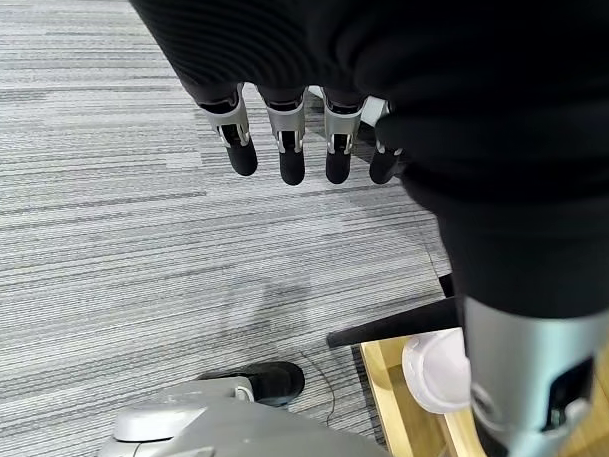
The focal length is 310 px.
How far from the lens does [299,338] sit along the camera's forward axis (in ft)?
2.006

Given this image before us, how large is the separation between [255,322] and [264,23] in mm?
588

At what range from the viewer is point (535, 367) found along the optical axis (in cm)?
5.9

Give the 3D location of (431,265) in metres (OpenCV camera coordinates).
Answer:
(0.309, 0.091, 0.755)

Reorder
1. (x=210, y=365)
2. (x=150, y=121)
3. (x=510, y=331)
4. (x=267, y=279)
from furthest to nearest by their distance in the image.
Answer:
(x=150, y=121), (x=267, y=279), (x=210, y=365), (x=510, y=331)

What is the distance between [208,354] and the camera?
22.24 inches

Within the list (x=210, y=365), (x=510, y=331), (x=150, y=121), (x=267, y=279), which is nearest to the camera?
(x=510, y=331)

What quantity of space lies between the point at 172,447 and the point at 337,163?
0.166m

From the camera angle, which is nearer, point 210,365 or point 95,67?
point 210,365

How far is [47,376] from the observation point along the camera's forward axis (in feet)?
1.657

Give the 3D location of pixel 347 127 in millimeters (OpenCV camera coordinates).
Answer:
(22, -52, 164)

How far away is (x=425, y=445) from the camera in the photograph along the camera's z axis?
1.636 feet

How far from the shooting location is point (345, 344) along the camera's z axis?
1.669ft

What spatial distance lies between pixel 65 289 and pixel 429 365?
1.966 ft

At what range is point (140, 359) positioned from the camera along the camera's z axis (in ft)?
1.775

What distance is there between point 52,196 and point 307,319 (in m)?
0.540

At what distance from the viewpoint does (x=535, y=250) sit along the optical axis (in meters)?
0.051

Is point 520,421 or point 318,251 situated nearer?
point 520,421

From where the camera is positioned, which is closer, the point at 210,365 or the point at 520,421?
the point at 520,421

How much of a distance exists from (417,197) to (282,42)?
0.043m

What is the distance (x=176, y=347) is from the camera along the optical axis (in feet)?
1.831

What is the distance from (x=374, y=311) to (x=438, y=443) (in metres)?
0.255

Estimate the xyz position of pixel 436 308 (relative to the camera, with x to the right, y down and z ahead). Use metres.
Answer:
(0.124, 0.075, 0.289)
